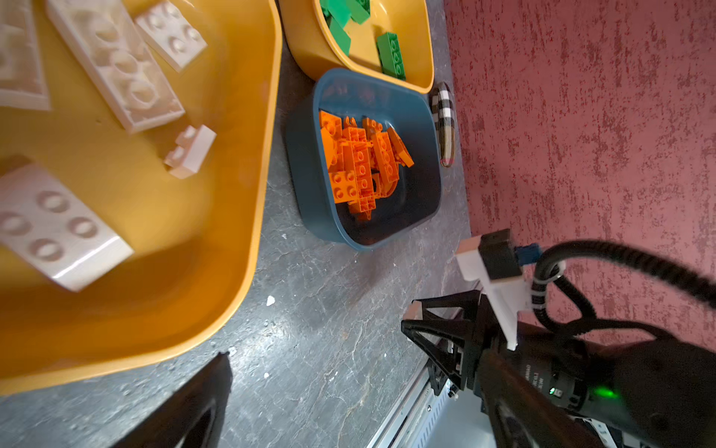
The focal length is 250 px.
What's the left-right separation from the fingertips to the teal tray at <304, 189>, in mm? Left by 49 millimetres
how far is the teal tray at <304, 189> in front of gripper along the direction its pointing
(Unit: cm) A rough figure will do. 17 centimetres
